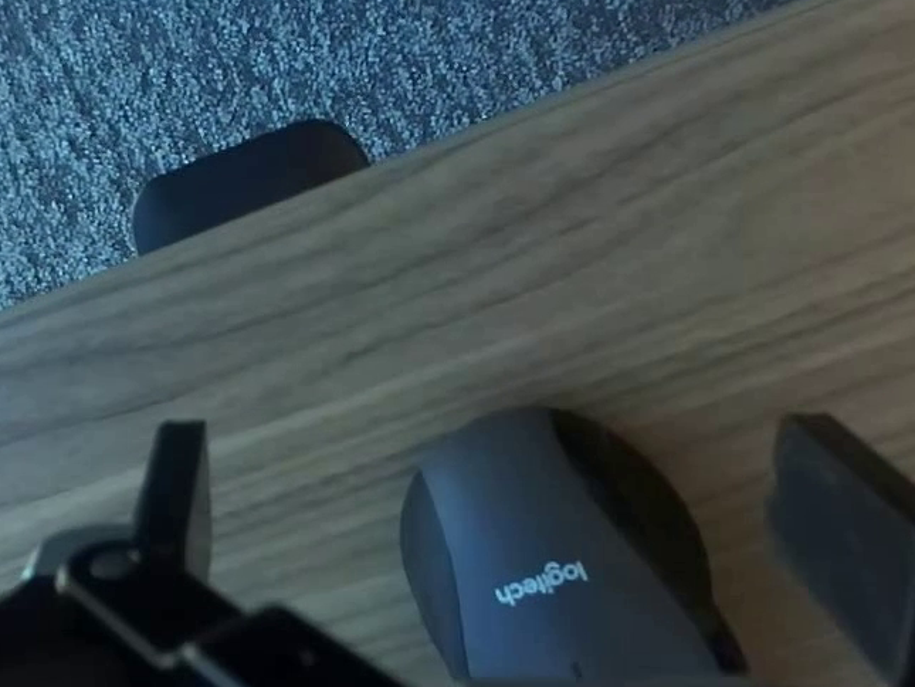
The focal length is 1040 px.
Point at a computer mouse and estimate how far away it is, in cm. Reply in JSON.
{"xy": [558, 572], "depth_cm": 22.9}
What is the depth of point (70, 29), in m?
0.99
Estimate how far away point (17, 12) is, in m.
0.99
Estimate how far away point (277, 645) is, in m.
0.09
